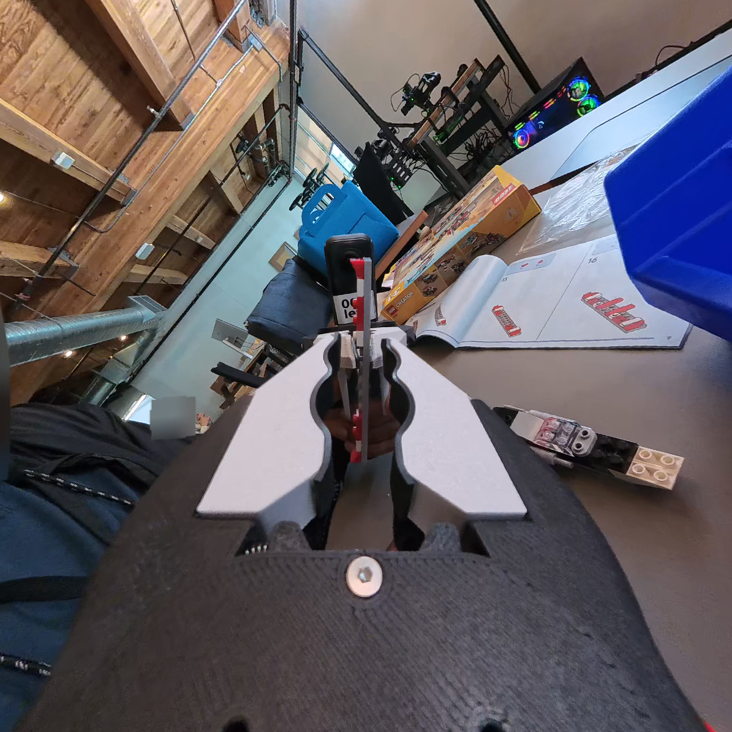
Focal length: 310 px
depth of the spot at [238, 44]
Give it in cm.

Roughly 378.6 cm from the viewpoint.

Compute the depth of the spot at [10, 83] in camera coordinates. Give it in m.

Roughly 2.343 m.

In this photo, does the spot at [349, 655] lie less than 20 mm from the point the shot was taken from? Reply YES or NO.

NO

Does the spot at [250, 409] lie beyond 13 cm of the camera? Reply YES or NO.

NO

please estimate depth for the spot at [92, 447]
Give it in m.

Maybe 0.332 m.

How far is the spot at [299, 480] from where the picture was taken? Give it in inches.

2.7 in.

